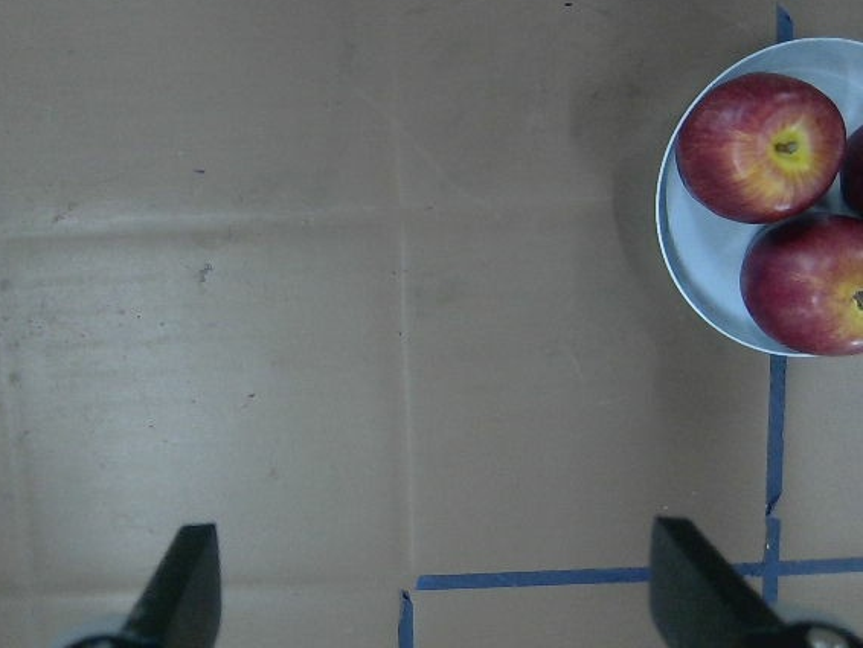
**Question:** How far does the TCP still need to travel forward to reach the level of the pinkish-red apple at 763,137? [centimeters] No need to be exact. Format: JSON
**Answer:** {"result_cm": 21}

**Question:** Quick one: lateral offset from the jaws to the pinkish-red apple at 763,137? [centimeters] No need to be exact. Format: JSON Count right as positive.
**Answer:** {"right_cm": 18}

